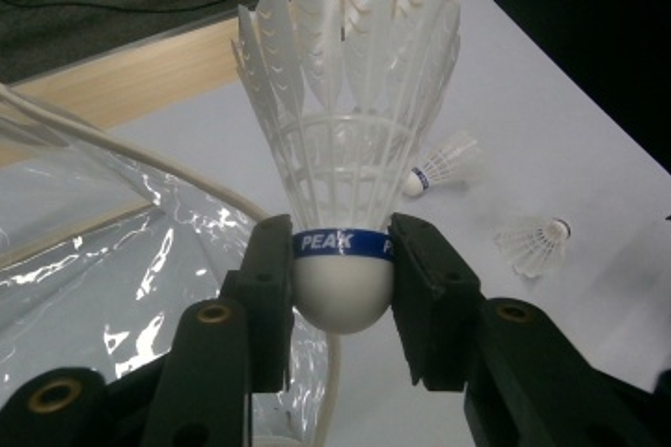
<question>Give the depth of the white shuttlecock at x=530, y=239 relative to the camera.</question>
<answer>Around 17.0 inches.</answer>
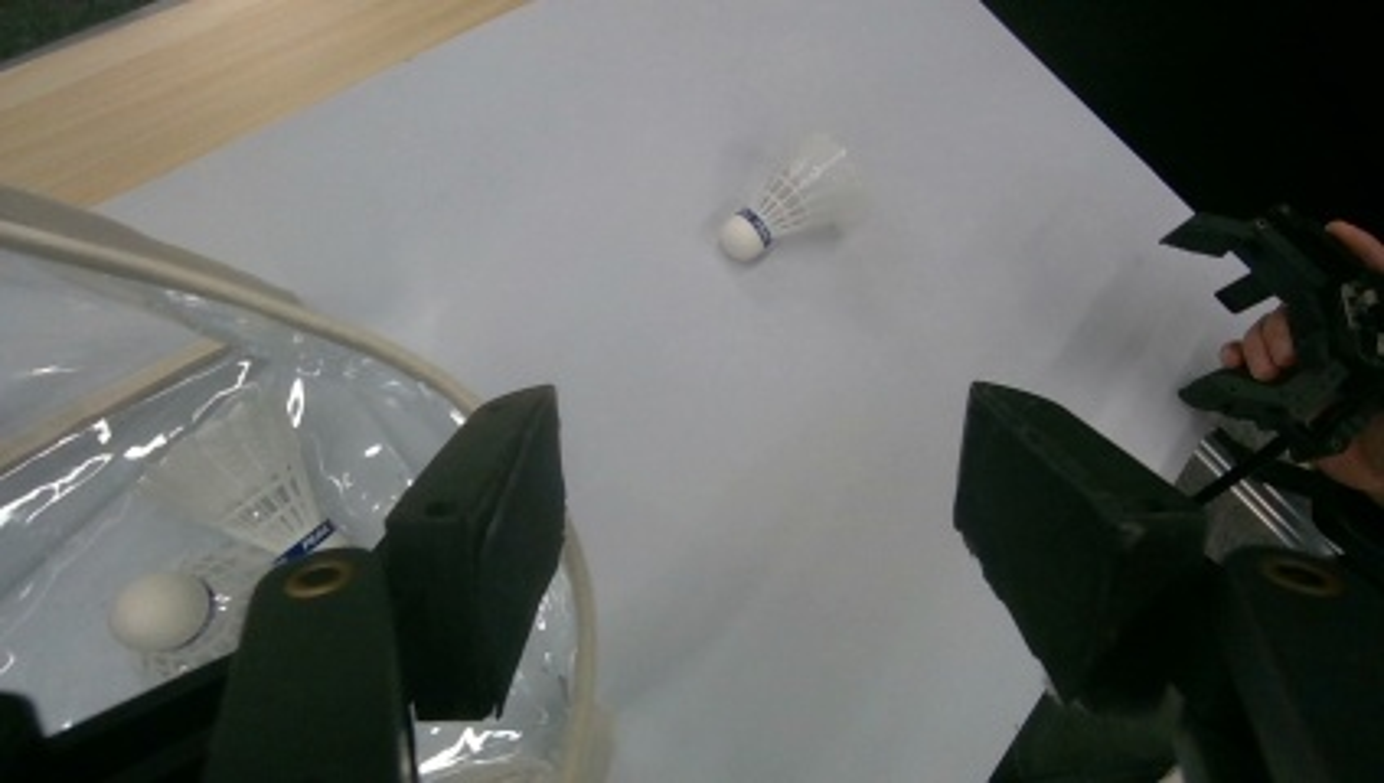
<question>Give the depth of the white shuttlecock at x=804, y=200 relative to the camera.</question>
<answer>Around 15.6 inches.</answer>
